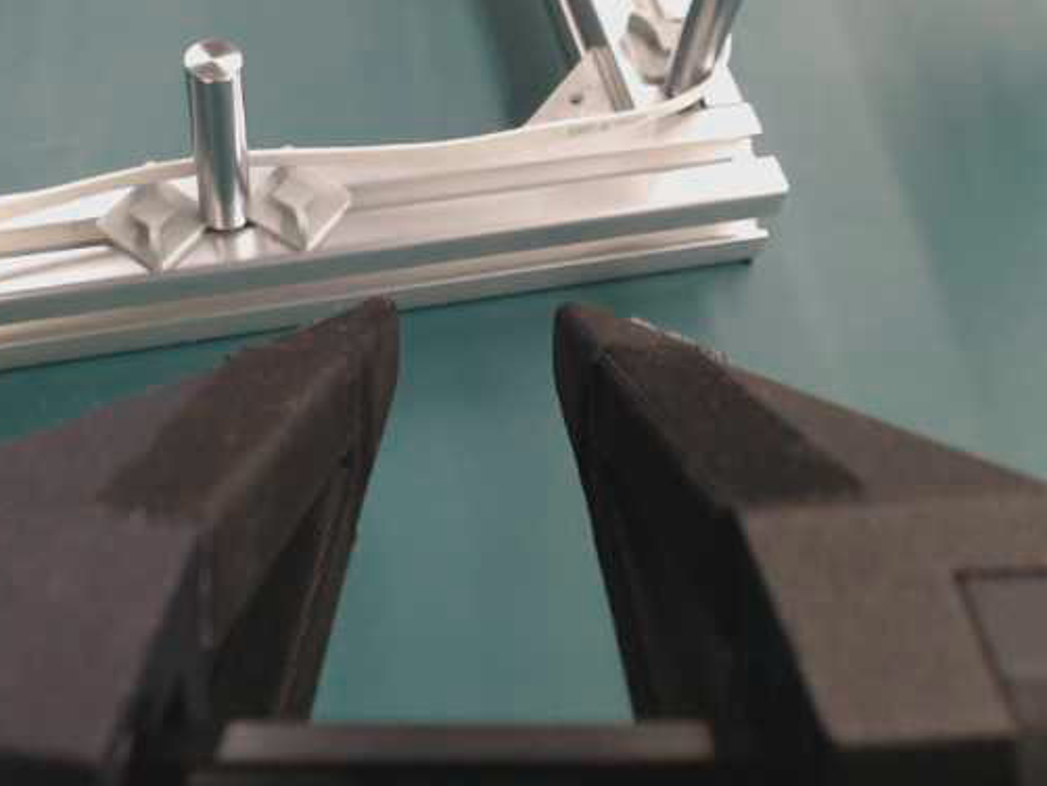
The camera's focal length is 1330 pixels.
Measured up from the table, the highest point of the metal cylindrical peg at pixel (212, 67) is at three inches.
